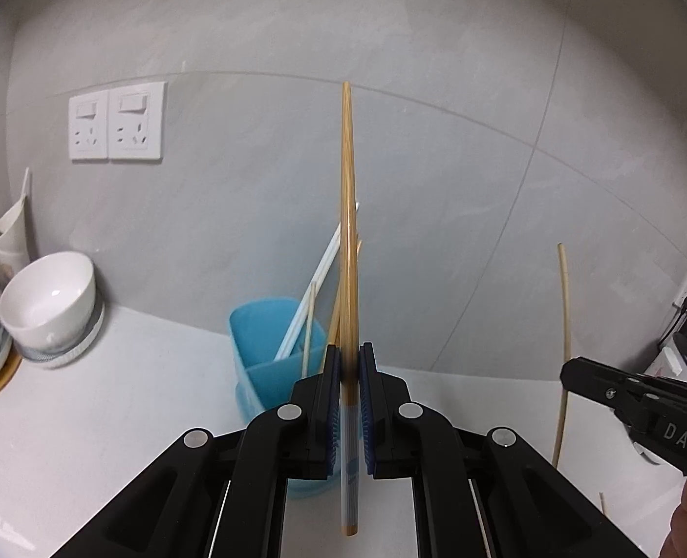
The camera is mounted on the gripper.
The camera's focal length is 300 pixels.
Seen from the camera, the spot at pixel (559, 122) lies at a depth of 219 mm.
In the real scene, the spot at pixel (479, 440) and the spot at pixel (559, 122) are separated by 319 mm, point to point.
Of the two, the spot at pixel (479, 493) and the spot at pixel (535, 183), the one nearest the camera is the spot at pixel (479, 493).
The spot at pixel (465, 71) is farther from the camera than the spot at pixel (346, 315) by 75 mm.
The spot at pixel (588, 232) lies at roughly 281 mm from the camera.
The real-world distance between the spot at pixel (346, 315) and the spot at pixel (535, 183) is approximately 268 mm.
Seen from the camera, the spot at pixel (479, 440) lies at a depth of 69 mm.
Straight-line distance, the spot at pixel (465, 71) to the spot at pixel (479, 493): 300 mm.
